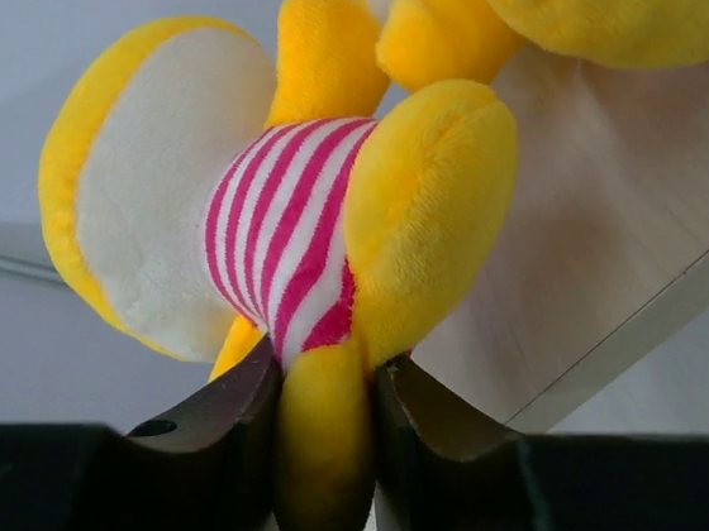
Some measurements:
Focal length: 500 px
1. I'd like the distance from the camera to the yellow toy at pixel (319, 248).
Options: 50mm | 103mm | 24mm
103mm
2. What's the distance to point (233, 325) from the camera position?
Options: 274mm | 502mm | 149mm | 81mm
149mm
3. Does point (708, 237) or the shelf at pixel (596, 261) sit farther from the camera?
Options: point (708, 237) | the shelf at pixel (596, 261)
the shelf at pixel (596, 261)
4. depth from camera for point (169, 397)
Options: 349mm | 240mm | 738mm | 507mm
738mm
5. Could you work out the distance between the yellow toy at pixel (319, 248) and point (169, 397)?
Options: 720mm | 1221mm
720mm
6. what is distance of point (677, 419) to the camera
Options: 811mm | 387mm | 560mm | 1174mm
387mm
